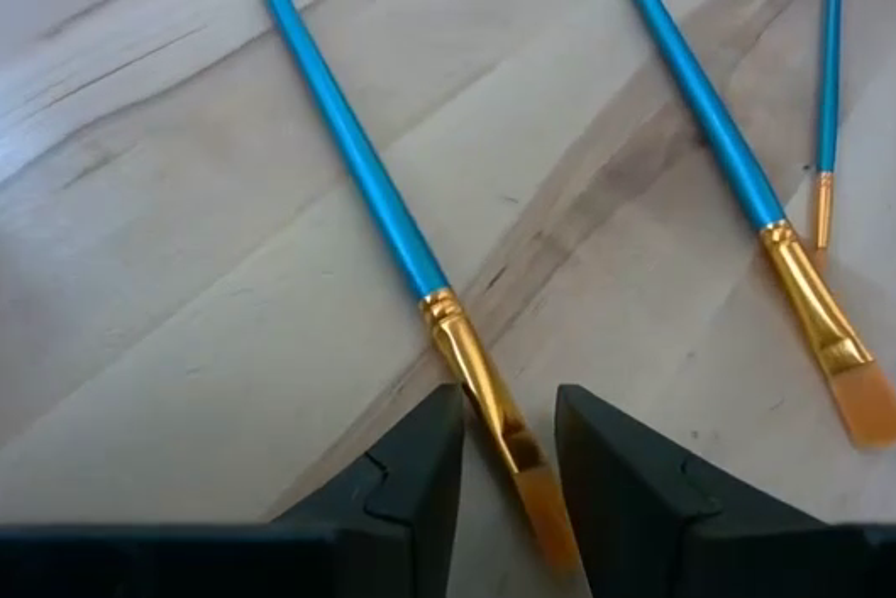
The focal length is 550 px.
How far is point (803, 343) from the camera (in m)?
0.10
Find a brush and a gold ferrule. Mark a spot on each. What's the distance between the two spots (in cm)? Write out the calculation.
Brush: pixel (873, 412), depth ≈ 9.7 cm
Gold ferrule: pixel (839, 348), depth ≈ 10.1 cm
Offset across the image ≈ 1.2 cm
Depth offset = 10.1 - 9.7 = 0.4 cm
Distance = √(offset across the image² + depth offset²) = √(1.2² + 0.4²) = 1.3 cm
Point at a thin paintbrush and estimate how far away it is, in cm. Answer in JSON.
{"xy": [820, 183], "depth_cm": 11.8}
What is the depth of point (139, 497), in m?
0.08
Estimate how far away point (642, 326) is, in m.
0.10
